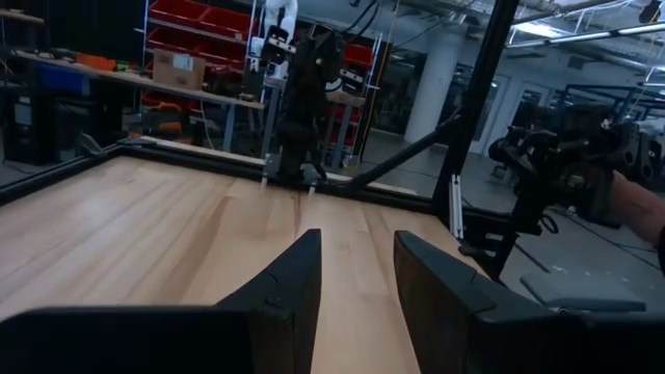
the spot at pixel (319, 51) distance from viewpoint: 0.53m
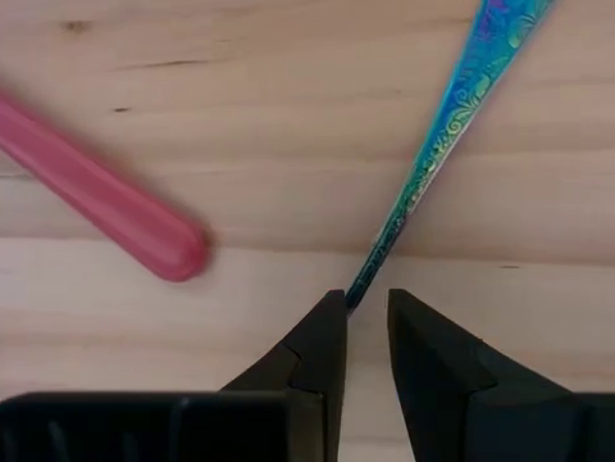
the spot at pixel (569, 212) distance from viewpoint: 0.10m
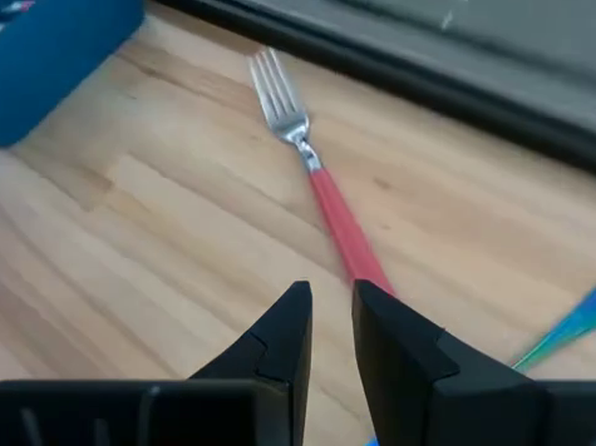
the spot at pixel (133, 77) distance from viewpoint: 0.32m
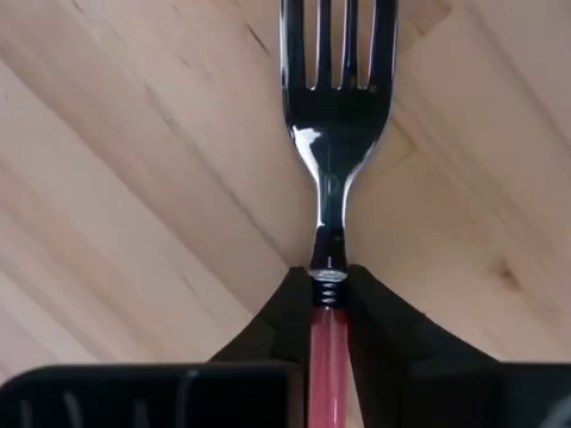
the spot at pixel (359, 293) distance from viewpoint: 0.09m
